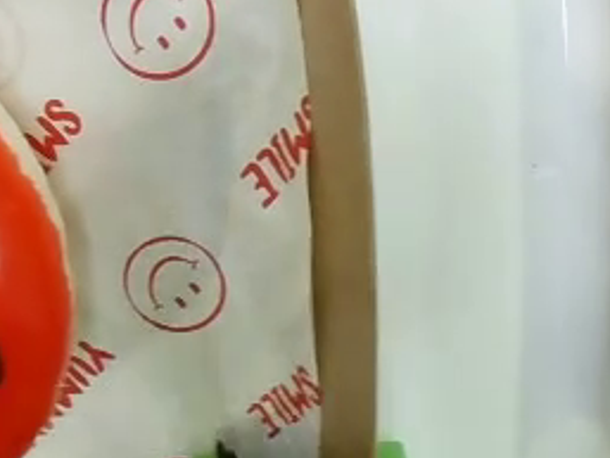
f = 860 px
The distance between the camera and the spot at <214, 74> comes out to 131 mm.
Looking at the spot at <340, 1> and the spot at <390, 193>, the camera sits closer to the spot at <340, 1>.
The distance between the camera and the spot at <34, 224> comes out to 114 mm.
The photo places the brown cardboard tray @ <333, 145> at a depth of 127 mm.
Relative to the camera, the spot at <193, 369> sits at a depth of 148 mm.
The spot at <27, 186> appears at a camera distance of 115 mm.
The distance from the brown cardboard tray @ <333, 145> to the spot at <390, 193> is 17 mm.
